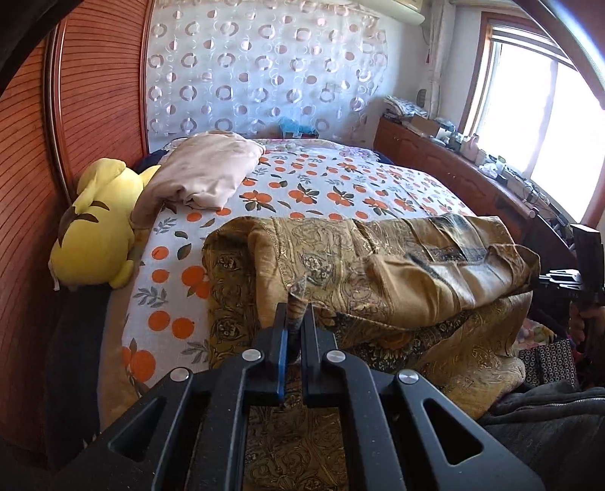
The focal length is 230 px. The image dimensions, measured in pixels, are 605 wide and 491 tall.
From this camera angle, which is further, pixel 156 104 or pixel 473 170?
pixel 156 104

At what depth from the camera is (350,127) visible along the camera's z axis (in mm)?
1976

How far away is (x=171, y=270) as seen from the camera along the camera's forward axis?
0.663 ft

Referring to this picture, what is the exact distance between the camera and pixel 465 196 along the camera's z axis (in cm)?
126.9

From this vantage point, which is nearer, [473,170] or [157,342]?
[157,342]

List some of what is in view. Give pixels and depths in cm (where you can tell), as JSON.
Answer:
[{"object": "yellow plush toy", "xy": [98, 227], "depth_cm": 34.8}, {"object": "orange-print sheet", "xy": [340, 181], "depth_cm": 39.8}, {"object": "mustard-gold patterned cloth", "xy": [378, 261], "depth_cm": 20.7}, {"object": "cluttered wooden counter", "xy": [473, 166], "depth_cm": 119.8}, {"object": "beige folded garment", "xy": [204, 170], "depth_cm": 28.0}, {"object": "wooden headboard", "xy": [95, 94]}]

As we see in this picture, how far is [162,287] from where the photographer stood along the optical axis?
0.186m

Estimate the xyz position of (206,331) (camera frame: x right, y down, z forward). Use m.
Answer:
(-0.071, 0.060, 0.167)

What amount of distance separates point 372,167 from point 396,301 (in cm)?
41.5

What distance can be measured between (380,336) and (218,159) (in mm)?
302

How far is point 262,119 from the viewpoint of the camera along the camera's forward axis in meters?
1.796

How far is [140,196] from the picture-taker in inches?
10.37

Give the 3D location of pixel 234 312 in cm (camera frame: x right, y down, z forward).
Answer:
(-5.0, 4.6, 17.8)

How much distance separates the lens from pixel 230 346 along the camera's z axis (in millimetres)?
157

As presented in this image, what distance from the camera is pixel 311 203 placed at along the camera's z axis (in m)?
0.326

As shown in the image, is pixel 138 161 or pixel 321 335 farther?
pixel 138 161

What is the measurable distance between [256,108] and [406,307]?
6.769ft

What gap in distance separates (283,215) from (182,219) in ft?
0.415
